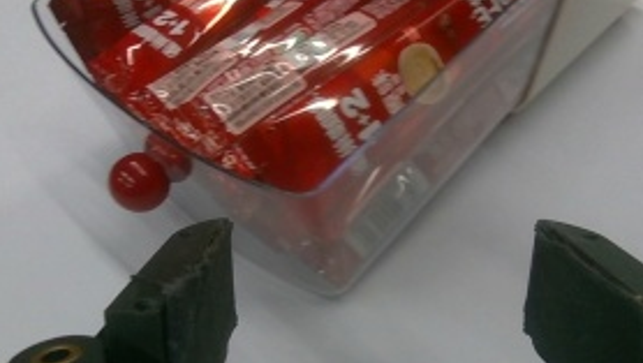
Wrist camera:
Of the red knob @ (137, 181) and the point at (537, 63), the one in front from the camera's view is the red knob @ (137, 181).
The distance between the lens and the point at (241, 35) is 16 cm.
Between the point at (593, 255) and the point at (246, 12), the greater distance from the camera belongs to the point at (246, 12).
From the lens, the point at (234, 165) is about 13 cm away.
